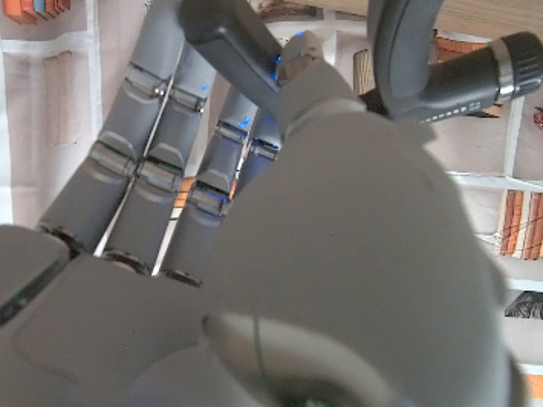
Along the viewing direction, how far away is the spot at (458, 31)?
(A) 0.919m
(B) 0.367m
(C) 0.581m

C

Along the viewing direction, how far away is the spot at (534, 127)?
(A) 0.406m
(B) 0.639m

B

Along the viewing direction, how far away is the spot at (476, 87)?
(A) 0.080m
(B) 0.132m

B

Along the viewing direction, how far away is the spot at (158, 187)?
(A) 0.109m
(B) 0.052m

A

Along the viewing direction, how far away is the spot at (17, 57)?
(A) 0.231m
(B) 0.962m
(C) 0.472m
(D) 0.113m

C

